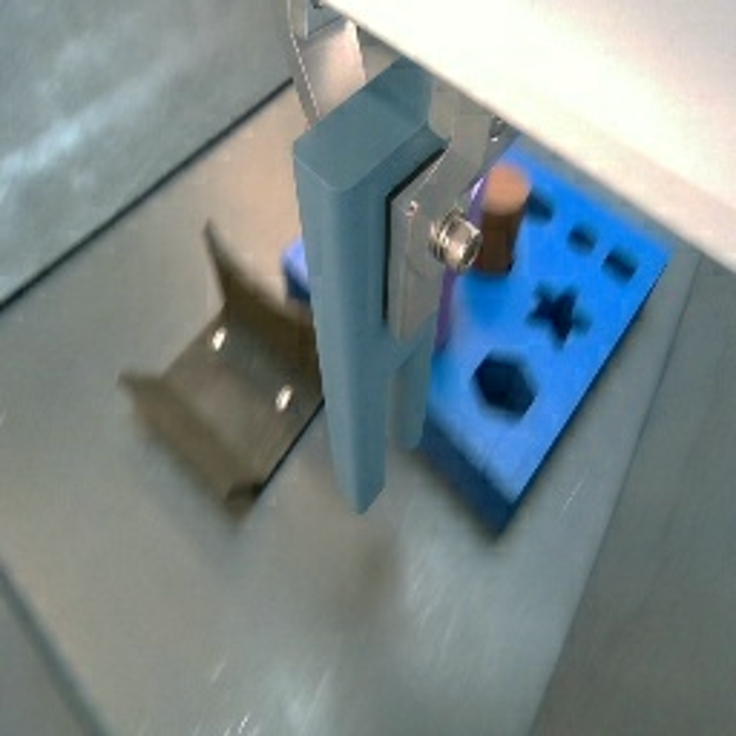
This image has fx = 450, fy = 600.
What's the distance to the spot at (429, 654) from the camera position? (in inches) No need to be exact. 11 inches
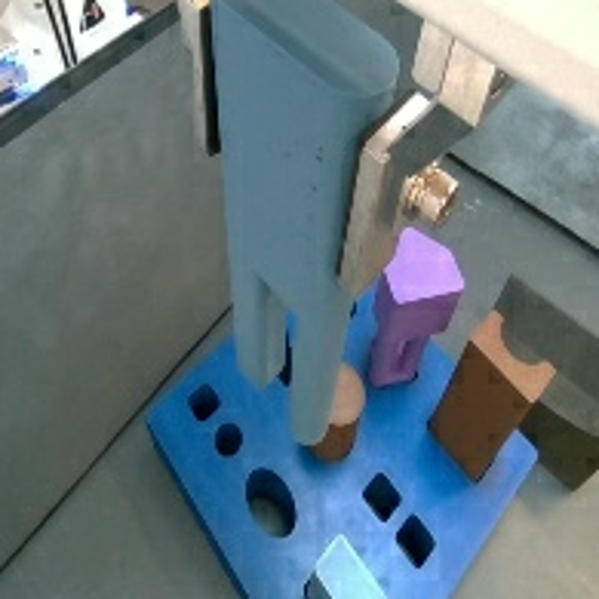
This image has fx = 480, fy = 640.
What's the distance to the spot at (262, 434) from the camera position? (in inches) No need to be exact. 15 inches
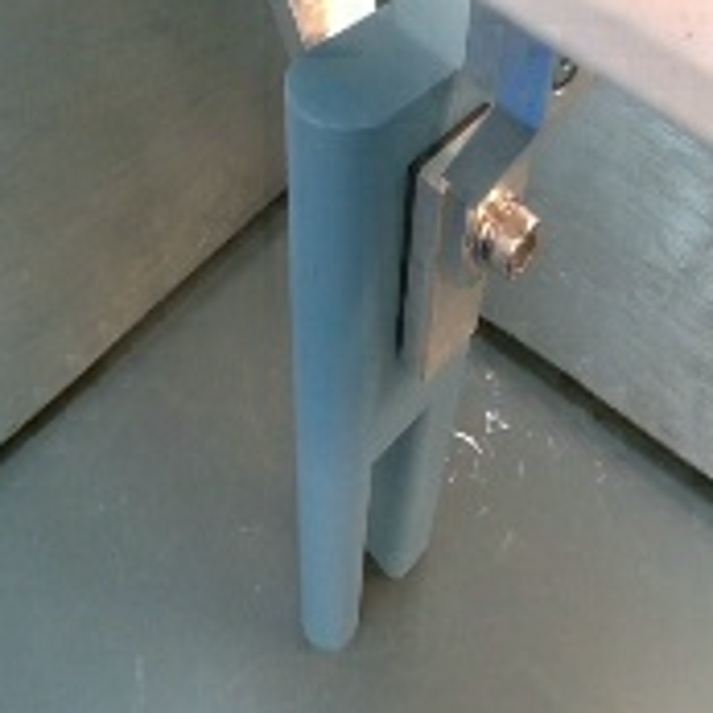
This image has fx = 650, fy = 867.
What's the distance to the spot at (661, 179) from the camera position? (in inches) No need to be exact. 10 inches
